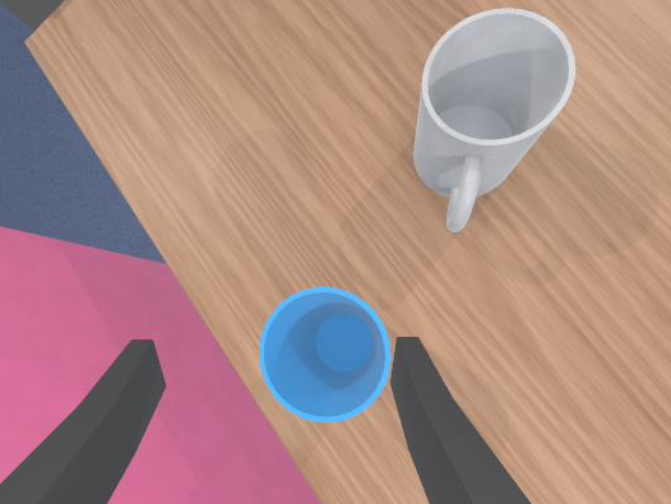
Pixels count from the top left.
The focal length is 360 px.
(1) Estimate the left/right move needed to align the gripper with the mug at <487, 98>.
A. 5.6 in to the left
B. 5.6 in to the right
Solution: B
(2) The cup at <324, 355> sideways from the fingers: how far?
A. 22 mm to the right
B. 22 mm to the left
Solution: A
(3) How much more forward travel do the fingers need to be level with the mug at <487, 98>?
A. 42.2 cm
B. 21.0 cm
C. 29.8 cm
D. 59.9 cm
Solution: B
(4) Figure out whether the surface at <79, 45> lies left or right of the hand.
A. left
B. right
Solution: A
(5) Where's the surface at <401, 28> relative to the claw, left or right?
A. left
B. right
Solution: B
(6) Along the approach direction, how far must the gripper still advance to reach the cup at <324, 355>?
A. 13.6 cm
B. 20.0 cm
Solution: A
